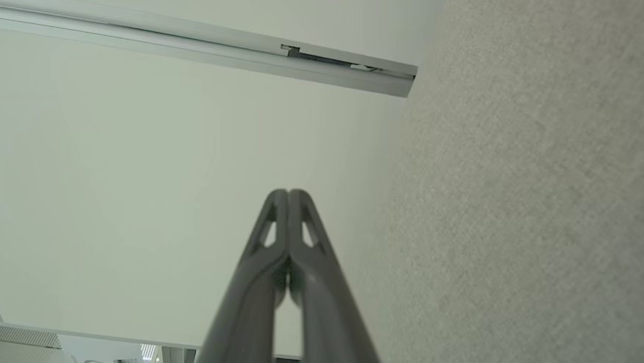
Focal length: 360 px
> Along the camera's viewing axis, how much farther is the spot at pixel (283,174) than the spot at pixel (274,41)?
A: 6.5 in
B: 3.3 in
A
> camera to the spot at pixel (514,295) distance pls
A: 7.8 in
B: 4.7 in
A
> What is the distance between the camera and the spot at pixel (103,156)?
A: 76.7 in
B: 48.0 in
C: 30.1 in
D: 122.3 in
C
> I'd like the distance from the camera to the spot at pixel (33,296).
A: 76.2 in
B: 142.1 in
C: 40.9 in
D: 265.2 in
C
> is the spot at pixel (231,12) closer than 60 in to the camera
A: Yes
B: No
A
> Depth to the spot at pixel (276,57), please.
A: 26.4 in
B: 52.0 in
A
